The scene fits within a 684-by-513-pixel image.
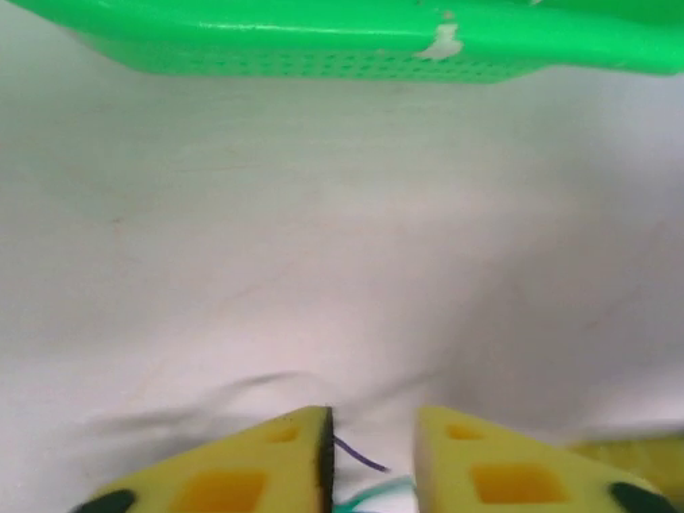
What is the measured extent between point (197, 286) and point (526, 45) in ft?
0.419

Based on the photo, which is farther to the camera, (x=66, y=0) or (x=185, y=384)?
(x=185, y=384)

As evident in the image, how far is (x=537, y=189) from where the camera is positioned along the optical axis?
251mm

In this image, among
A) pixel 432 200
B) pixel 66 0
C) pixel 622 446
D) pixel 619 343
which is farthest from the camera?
pixel 619 343

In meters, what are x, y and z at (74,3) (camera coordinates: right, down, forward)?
(-0.046, -0.044, 0.091)

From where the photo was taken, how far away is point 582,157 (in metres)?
0.266

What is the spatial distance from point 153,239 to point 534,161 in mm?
178

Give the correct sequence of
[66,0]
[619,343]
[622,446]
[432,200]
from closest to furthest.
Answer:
[66,0]
[622,446]
[432,200]
[619,343]

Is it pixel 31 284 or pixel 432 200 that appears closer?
pixel 31 284

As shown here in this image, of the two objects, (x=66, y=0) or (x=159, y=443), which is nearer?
(x=66, y=0)

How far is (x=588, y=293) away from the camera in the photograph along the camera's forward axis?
0.255 metres

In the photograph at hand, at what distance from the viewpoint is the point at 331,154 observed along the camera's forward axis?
0.691 ft

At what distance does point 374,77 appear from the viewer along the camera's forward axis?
0.207 m

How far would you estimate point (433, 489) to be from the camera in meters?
0.066

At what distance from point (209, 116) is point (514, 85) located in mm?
150

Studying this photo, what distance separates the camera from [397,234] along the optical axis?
218 mm

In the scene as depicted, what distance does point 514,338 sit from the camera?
23.5 centimetres

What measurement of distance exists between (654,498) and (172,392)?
150 millimetres

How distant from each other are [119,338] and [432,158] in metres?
0.142

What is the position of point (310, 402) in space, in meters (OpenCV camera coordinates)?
(-0.011, 0.053, 0.195)

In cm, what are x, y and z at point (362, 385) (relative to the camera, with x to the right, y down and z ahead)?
(0.8, 4.9, 20.4)

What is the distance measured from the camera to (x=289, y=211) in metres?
0.201
